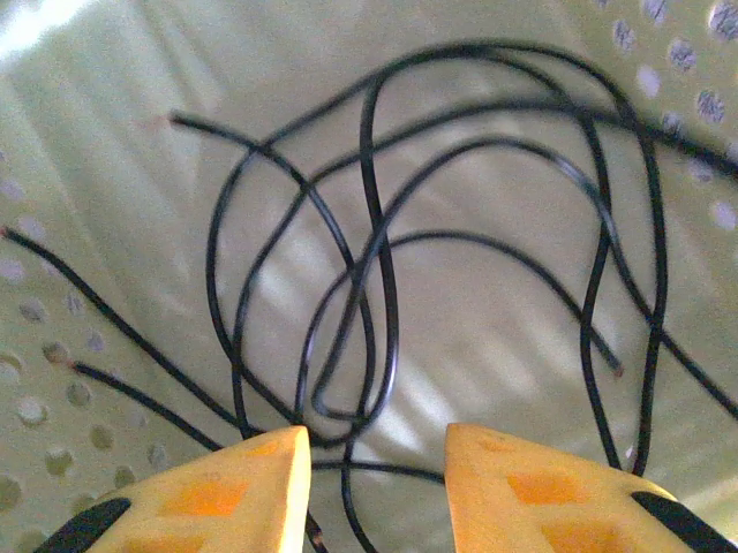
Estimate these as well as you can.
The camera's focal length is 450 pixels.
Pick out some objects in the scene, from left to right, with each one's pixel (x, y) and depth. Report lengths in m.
- black cable: [133, 393], 0.152 m
- black cable: [386, 468], 0.161 m

